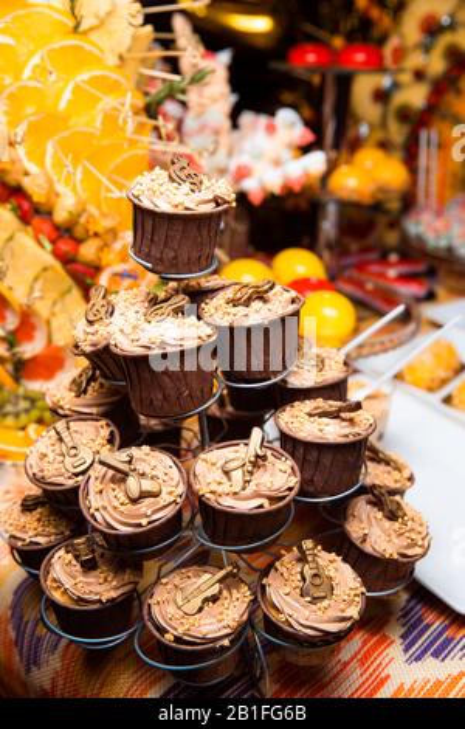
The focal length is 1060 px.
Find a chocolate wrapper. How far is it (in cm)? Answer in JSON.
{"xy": [242, 520], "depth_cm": 63.0}
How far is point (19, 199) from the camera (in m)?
0.889
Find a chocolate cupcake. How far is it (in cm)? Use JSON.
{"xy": [310, 601], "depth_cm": 64.5}
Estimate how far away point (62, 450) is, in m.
0.686
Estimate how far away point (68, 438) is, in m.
0.688
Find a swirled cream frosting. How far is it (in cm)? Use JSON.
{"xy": [259, 486], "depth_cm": 63.8}
